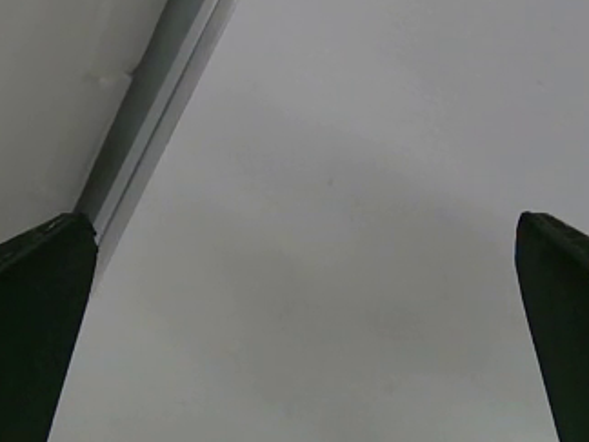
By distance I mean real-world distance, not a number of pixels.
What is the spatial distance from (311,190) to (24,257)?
238 millimetres

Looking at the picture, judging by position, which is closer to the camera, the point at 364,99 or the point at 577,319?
the point at 577,319

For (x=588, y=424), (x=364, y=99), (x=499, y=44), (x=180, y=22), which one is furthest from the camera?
(x=180, y=22)

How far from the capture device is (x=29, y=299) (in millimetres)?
125

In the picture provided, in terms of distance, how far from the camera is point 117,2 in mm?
447

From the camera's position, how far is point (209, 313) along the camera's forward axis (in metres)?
0.377

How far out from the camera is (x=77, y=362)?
42.0 cm

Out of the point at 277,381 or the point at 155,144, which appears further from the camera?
the point at 155,144

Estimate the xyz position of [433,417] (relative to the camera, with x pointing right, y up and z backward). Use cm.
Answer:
(6.1, -8.4, -31.5)

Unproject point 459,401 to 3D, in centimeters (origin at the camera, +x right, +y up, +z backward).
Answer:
(7.1, -7.7, -31.0)

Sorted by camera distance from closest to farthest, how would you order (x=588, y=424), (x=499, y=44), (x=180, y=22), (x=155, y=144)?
(x=588, y=424)
(x=499, y=44)
(x=155, y=144)
(x=180, y=22)

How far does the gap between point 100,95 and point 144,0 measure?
69 millimetres

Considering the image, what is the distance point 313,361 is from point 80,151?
0.777ft

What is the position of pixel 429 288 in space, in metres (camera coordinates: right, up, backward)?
(0.061, -0.030, -0.320)

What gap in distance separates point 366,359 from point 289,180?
0.310ft

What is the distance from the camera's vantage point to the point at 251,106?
1.231ft

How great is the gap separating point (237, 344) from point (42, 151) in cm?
19.3

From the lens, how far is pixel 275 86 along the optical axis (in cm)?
36.9

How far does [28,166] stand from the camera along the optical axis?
45.6 centimetres

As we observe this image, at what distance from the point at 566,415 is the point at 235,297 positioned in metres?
0.259

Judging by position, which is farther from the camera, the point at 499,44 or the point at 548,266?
the point at 499,44

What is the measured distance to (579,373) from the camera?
115 mm

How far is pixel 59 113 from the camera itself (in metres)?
0.455
